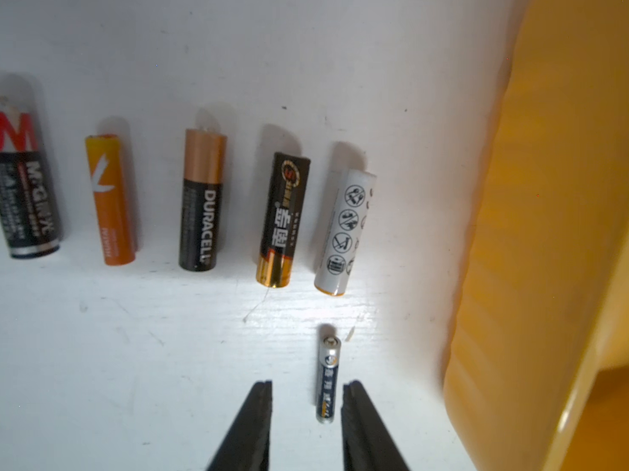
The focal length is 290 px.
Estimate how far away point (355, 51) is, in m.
0.105
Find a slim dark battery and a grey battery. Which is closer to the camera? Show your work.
Slim dark battery: at (289, 174), depth ≈ 10.1 cm
Grey battery: at (332, 344), depth ≈ 13.3 cm
Comparison: 10.1 < 13.3
Closer to the camera: slim dark battery
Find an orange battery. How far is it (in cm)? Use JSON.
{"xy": [101, 145], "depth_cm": 9.5}
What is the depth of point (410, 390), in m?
0.156
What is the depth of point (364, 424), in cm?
7.2
